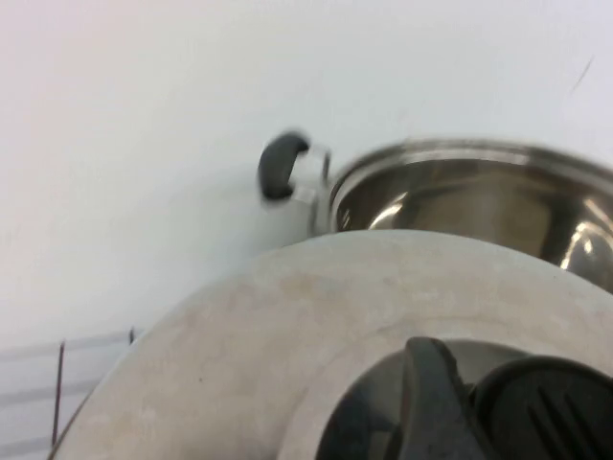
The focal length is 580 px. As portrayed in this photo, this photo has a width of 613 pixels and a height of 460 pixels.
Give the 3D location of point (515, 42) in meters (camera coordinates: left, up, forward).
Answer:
(-0.160, 0.147, 0.438)

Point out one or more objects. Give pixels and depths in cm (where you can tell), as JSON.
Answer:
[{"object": "pot", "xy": [460, 183], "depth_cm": 45.0}, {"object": "lid", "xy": [288, 317]}]

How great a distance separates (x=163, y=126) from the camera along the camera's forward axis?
0.393m

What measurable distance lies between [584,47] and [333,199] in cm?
24.7

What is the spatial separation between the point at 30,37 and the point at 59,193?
0.104m

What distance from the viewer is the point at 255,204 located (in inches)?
17.74

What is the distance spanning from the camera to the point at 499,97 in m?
0.462

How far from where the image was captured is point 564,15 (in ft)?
1.431

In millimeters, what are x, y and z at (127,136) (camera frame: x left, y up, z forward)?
(117, 68, 390)

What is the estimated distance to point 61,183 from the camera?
1.292ft

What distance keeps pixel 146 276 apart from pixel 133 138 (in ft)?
0.381

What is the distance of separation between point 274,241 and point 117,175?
135mm

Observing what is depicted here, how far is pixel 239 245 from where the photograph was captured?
466 mm

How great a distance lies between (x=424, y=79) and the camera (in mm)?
433

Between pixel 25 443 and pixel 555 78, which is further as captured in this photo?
pixel 555 78

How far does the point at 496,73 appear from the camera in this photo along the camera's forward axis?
44.9 cm
